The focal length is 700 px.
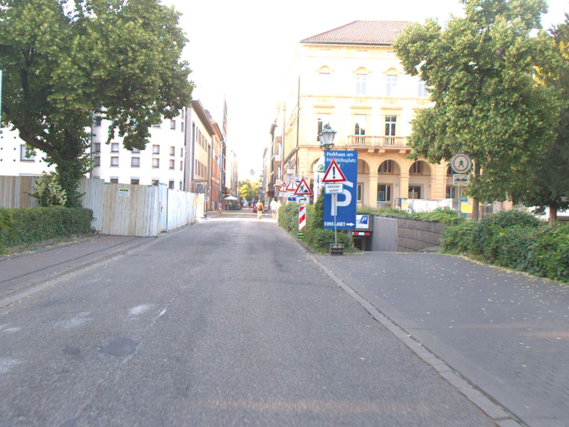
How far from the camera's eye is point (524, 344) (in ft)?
27.5

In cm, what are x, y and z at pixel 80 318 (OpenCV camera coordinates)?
(-272, 134, 922)

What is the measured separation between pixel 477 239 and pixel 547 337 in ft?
40.3

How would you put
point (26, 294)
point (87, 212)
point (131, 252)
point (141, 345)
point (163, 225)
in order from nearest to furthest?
point (141, 345) → point (26, 294) → point (131, 252) → point (87, 212) → point (163, 225)

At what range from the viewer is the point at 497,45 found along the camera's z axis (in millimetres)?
33686

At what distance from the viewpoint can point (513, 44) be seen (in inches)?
1325

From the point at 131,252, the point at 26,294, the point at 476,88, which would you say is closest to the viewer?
the point at 26,294

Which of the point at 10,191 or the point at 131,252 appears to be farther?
the point at 10,191

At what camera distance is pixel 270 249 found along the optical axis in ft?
81.2

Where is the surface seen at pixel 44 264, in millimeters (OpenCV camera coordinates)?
(-5385, 1095, 15511)

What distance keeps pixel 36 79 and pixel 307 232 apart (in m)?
12.1

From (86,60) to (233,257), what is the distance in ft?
26.8

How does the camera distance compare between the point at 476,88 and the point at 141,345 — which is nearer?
the point at 141,345

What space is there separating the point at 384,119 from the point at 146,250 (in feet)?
178

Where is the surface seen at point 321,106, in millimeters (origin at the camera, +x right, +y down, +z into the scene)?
(3906, -10675, 73644)

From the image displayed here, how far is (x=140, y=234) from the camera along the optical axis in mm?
28200

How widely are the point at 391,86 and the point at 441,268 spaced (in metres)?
58.8

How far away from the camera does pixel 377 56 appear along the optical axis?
74.1m

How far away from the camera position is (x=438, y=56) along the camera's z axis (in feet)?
117

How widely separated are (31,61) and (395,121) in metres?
54.1

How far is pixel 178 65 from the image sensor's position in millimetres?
25413

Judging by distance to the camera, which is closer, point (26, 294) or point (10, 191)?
point (26, 294)

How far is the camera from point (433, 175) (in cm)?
7454
